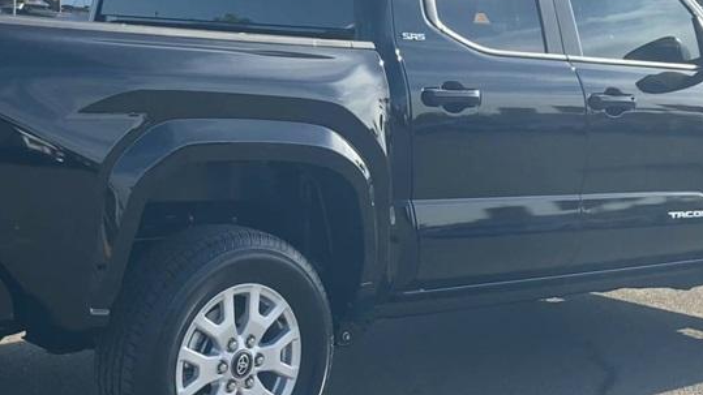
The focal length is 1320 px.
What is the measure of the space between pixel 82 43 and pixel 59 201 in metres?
0.47

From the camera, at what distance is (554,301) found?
25.1 feet

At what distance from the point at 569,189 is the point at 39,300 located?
2.42 metres

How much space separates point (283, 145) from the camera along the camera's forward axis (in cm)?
432

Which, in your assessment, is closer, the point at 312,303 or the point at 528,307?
the point at 312,303

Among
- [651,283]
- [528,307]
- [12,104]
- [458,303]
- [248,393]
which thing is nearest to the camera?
[12,104]

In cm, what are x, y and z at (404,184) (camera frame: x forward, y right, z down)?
(479, 19, -5)

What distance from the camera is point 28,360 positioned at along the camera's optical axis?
18.7 ft

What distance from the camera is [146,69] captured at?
396cm

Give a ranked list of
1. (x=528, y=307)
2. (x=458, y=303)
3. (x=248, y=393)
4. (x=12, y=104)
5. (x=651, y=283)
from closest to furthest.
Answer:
(x=12, y=104)
(x=248, y=393)
(x=458, y=303)
(x=651, y=283)
(x=528, y=307)

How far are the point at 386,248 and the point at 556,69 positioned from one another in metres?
1.17

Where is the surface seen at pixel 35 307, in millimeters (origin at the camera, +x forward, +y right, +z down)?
(3909, -948, 330)

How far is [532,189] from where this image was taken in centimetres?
527

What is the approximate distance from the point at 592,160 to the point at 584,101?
0.25 m

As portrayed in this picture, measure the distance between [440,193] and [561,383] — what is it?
4.55ft

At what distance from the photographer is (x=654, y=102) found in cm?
575

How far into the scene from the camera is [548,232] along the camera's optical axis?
536 cm

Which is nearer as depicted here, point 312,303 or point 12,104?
point 12,104

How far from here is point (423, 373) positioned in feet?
19.5

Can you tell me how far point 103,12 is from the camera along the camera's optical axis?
5722mm

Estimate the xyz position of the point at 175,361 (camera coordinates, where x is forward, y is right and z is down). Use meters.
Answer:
(4.07, -0.55, 0.51)

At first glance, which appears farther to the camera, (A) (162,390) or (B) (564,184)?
(B) (564,184)

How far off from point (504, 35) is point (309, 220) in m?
1.17
